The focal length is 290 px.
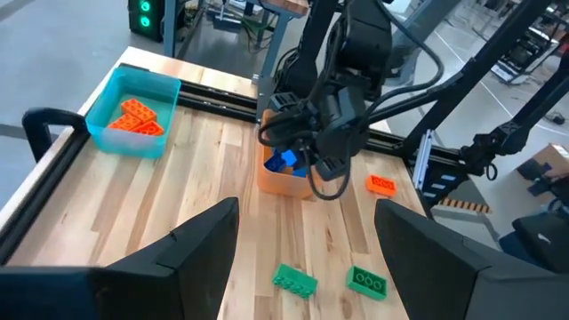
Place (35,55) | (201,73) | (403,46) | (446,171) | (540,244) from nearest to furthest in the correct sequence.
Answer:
(403,46) → (201,73) → (446,171) → (540,244) → (35,55)

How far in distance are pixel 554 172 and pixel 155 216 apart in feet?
11.72

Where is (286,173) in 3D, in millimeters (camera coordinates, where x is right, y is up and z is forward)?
(1, -22, 566)

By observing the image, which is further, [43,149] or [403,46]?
[43,149]

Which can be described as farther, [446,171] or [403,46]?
[446,171]

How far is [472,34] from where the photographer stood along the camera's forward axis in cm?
483.4

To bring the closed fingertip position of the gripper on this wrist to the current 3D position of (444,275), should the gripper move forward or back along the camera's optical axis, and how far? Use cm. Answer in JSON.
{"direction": "back", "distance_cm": 4.0}

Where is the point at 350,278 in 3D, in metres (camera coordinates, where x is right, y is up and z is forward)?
(0.108, -0.194, 0.481)

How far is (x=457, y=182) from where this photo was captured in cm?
88.7

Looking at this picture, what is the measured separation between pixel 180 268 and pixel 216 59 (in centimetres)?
247.3

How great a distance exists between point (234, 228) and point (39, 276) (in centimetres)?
6.5

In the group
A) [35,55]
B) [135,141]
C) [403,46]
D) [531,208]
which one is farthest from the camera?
[531,208]

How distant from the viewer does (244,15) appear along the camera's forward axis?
2658mm

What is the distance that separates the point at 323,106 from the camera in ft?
1.23

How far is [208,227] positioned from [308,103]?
348 mm

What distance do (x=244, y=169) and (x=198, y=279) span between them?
530mm

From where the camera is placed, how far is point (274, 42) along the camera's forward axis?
1.57m

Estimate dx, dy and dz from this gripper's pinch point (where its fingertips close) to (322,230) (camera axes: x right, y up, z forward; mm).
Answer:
(59, -111, 443)

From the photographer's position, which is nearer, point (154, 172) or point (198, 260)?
point (198, 260)

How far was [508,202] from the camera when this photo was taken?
2.58 metres

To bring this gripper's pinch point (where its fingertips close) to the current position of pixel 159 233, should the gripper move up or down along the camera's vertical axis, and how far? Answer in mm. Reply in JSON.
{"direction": "down", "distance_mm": 91}

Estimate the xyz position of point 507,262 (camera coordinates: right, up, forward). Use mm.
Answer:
(48, -22, 62)

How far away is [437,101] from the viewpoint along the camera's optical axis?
68.5 centimetres

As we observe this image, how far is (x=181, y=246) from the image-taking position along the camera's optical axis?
68 millimetres

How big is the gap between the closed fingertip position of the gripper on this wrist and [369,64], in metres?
0.31

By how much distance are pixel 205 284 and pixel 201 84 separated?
27.16 inches

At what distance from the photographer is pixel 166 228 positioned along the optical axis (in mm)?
457
